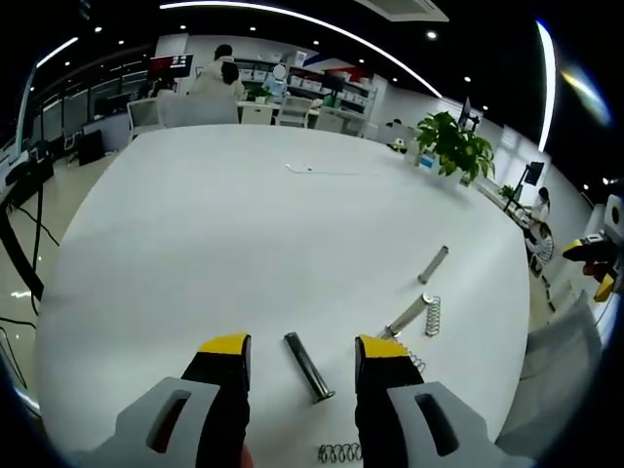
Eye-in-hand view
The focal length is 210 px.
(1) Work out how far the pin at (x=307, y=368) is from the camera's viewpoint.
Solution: 13 centimeters.
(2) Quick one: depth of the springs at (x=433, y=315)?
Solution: 20 centimeters.
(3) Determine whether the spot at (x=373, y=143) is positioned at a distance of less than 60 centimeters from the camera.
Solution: No.
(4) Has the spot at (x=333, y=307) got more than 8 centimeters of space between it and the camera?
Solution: Yes.
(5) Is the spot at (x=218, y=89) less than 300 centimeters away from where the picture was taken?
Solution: Yes.
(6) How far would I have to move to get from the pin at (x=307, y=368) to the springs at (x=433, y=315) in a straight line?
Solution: 16 centimeters.
